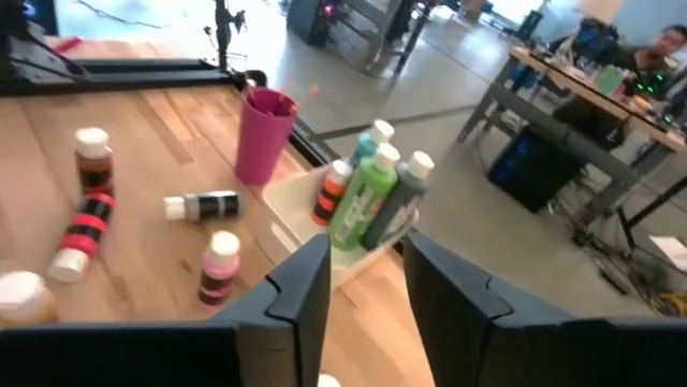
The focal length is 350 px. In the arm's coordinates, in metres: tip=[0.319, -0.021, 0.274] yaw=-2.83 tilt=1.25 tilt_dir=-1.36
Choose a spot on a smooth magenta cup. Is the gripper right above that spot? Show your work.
Smooth magenta cup: pixel (264, 135)
Spot straight below the gripper: below the picture
Error right in the picture ≈ -0.064 m
Error up in the picture ≈ 0.342 m
Picture right, in the arm's axes = (cos(yaw), sin(yaw)) = (cos(-2.83), sin(-2.83)) = (-0.952, -0.307)
Picture up, in the arm's axes = (-sin(yaw), cos(yaw)) = (0.307, -0.952)
Move = error right × picture right + error up × picture up = -0.064 × (-0.952, -0.307) + 0.342 × (0.307, -0.952) = (0.166, -0.306) m
Goal = tip + move = (0.319, -0.021) + (0.166, -0.306) = (0.485, -0.327) m
Distance to move = √(0.166² + (-0.306)²) = 0.348 m
Lined up (within 0.02 m)? 0.348 ≥ 0.02, so no
